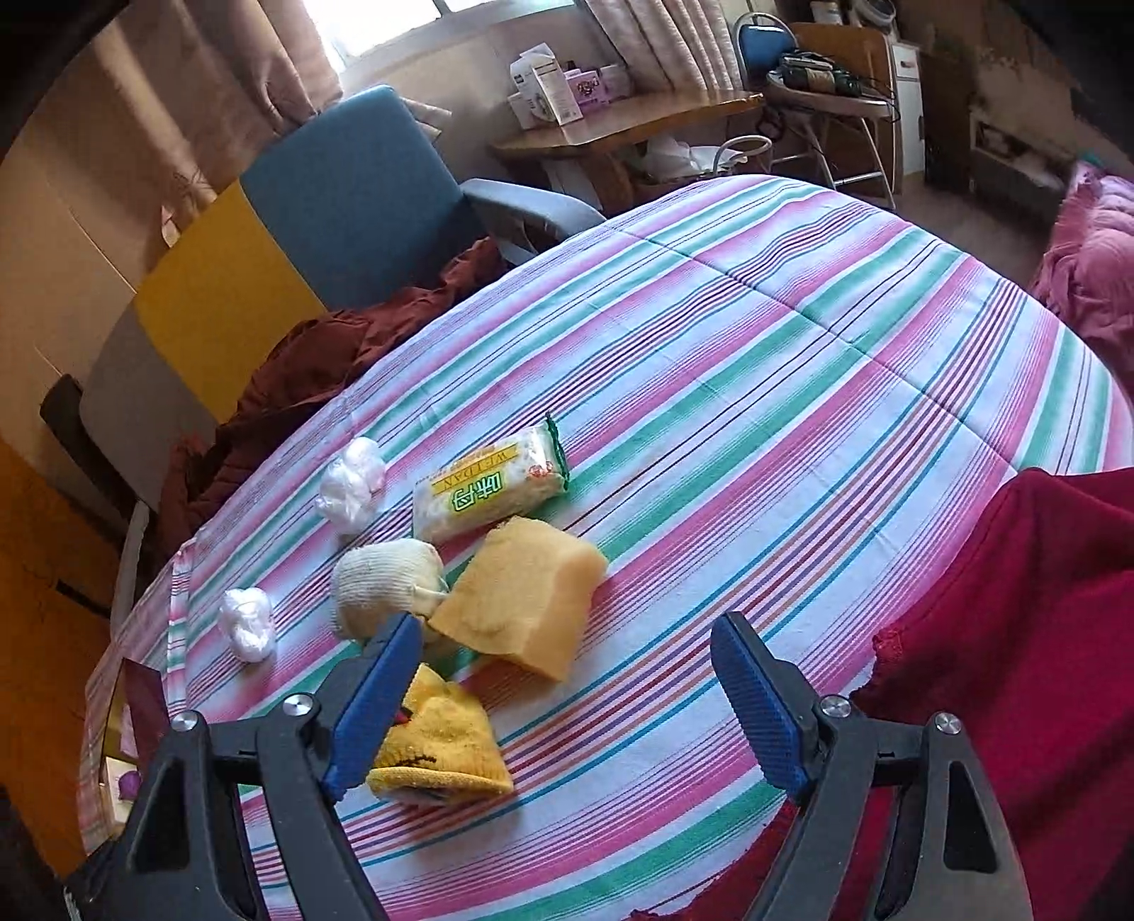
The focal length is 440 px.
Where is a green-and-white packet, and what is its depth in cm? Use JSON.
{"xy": [490, 490], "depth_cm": 23.9}
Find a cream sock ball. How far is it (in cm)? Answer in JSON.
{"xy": [383, 589], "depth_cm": 20.3}
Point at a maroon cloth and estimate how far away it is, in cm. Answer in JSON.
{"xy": [321, 369], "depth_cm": 48.0}
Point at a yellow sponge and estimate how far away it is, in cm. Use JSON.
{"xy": [522, 600], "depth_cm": 17.9}
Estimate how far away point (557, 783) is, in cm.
16.1
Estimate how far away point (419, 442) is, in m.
0.319
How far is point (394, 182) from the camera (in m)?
0.669
